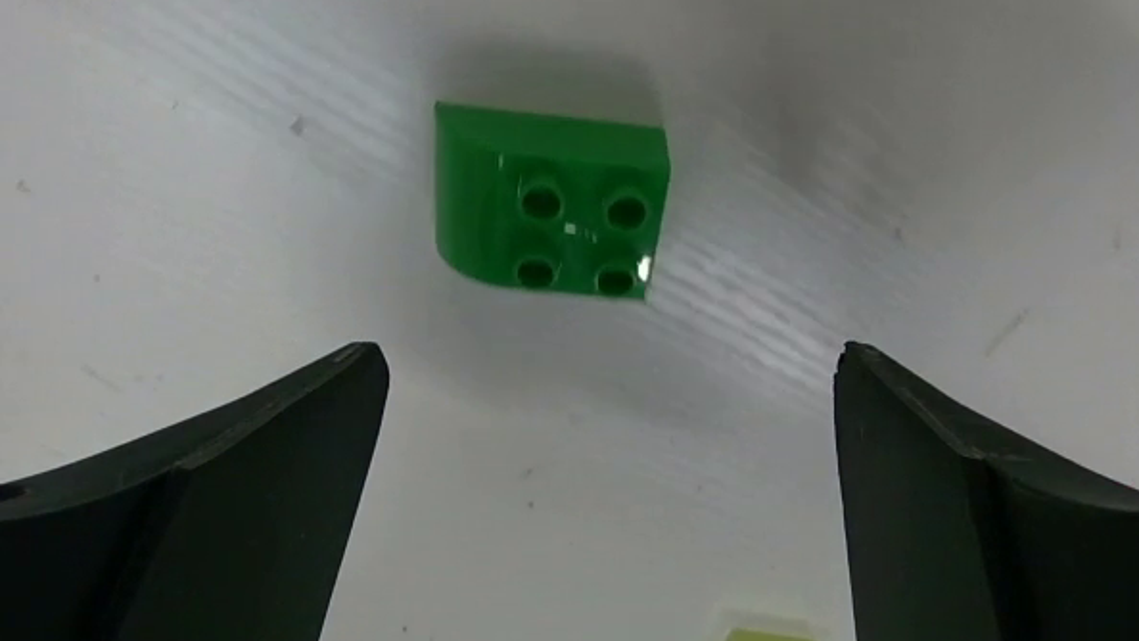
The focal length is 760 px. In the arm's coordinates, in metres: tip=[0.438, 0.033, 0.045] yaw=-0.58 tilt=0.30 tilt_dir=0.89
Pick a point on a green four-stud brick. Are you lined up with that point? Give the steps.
Green four-stud brick: at (558, 204)
Spot straight below the gripper: (584, 272)
Error right in the image ≈ -0.003 m
Error up in the image ≈ 0.029 m
Image right, in the arm's axes = (cos(yaw), sin(yaw)) = (cos(-0.58), sin(-0.58)) = (0.836, -0.548)
Image up, in the arm's axes = (-sin(yaw), cos(yaw)) = (0.548, 0.836)
Move = error right × image right + error up × image up = -0.003 × (0.836, -0.548) + 0.029 × (0.548, 0.836) = (0.013, 0.026) m
Target = tip + move = (0.438, 0.033) + (0.013, 0.026) = (0.451, 0.059) m
Distance to move = √(0.013² + 0.026²) = 0.029 m
Lined up (within 0.02 m)? 0.029 ≥ 0.02, so no
